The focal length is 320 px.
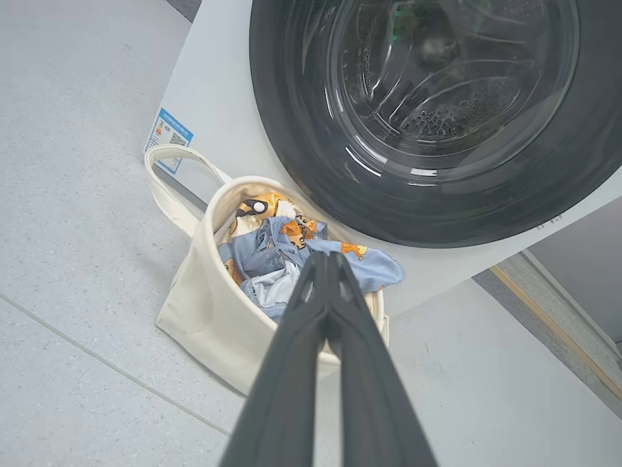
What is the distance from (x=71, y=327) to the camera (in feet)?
1.482

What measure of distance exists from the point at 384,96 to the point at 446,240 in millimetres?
239

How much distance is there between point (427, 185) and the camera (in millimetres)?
480

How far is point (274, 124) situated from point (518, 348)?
1310mm

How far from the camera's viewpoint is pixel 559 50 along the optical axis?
0.330 meters

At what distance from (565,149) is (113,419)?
0.674m

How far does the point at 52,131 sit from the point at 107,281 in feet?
1.050

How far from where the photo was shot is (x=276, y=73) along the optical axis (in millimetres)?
423

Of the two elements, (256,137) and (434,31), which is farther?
(256,137)

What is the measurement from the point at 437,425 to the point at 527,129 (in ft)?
2.247

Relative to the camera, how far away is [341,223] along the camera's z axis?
566 mm

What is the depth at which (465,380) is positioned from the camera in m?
0.879

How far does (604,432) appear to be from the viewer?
1239mm

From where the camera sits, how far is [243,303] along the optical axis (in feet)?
1.223

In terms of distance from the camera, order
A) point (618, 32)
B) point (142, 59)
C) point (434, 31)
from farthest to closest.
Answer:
point (142, 59) > point (434, 31) > point (618, 32)

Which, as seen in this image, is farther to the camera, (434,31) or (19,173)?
(19,173)

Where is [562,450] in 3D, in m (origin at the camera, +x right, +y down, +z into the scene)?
(0.850, 0.739, 0.974)

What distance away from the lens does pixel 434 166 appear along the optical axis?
0.476 meters

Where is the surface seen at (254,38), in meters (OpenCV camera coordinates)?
(-0.073, -0.253, 0.406)

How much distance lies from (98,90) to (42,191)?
312 mm

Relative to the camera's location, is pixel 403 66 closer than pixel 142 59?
Yes

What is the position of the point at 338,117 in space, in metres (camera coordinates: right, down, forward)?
(0.042, -0.173, 0.466)

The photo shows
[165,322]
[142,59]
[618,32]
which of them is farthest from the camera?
[142,59]
